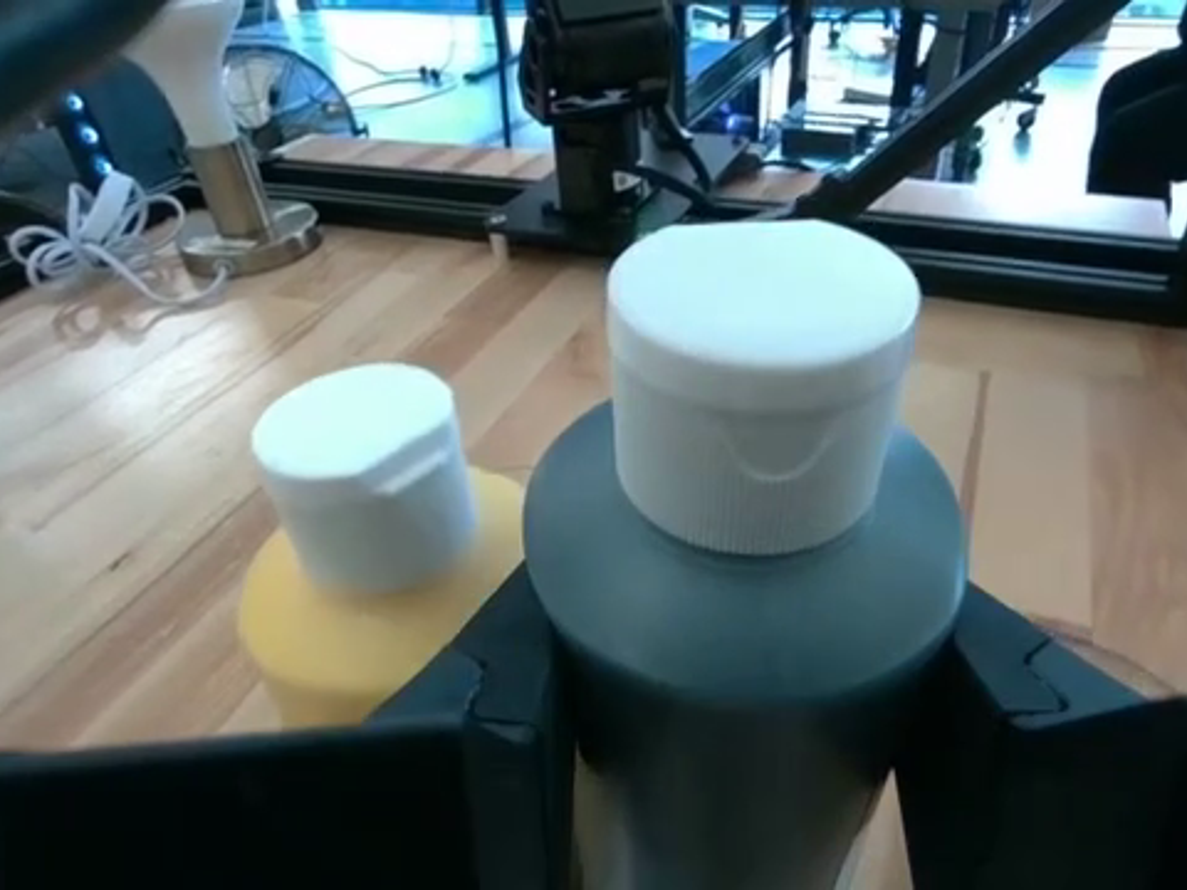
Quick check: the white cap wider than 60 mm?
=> No.
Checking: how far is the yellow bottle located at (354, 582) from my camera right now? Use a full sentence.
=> The distance from the camera to the yellow bottle located at (354, 582) is 113 mm.
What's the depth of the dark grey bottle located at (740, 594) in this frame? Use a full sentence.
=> Along the camera's viewing axis, the dark grey bottle located at (740, 594) is 72 mm out.
